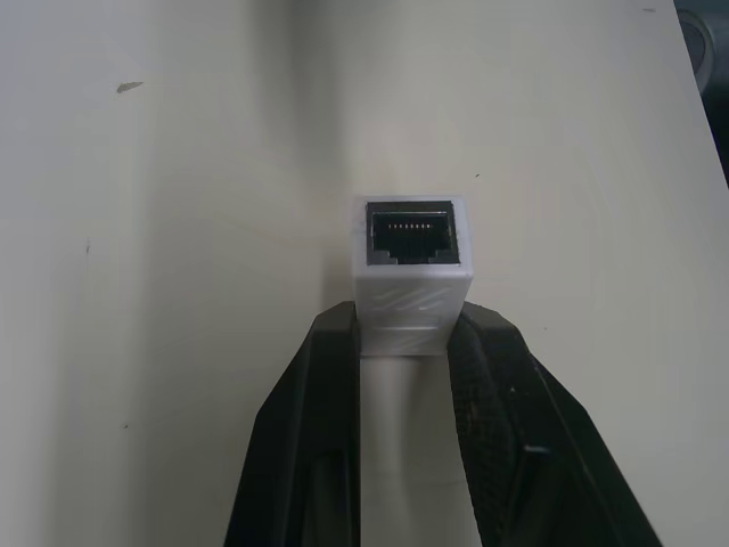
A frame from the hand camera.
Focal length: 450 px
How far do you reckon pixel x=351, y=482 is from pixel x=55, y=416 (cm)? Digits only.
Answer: 7.0
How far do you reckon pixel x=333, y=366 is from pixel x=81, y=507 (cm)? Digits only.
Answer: 6.2
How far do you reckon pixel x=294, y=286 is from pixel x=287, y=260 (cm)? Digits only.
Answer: 0.7
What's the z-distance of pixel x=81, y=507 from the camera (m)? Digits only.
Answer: 0.088
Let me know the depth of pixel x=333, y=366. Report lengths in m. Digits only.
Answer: 0.071
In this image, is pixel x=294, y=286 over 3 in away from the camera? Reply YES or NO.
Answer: YES
